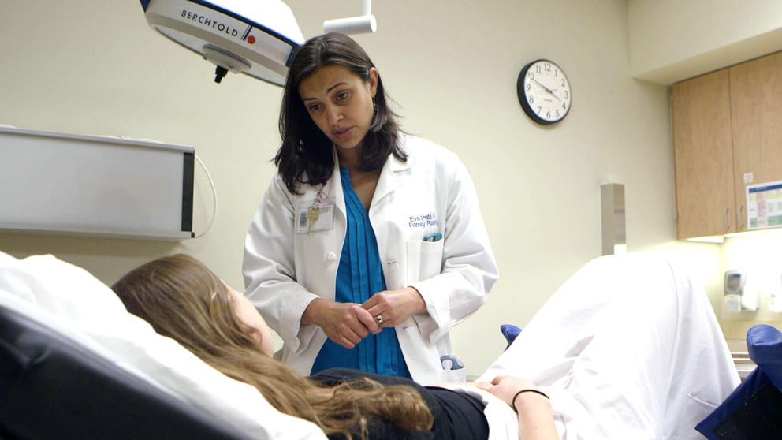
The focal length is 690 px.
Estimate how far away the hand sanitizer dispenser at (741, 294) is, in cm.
387.5
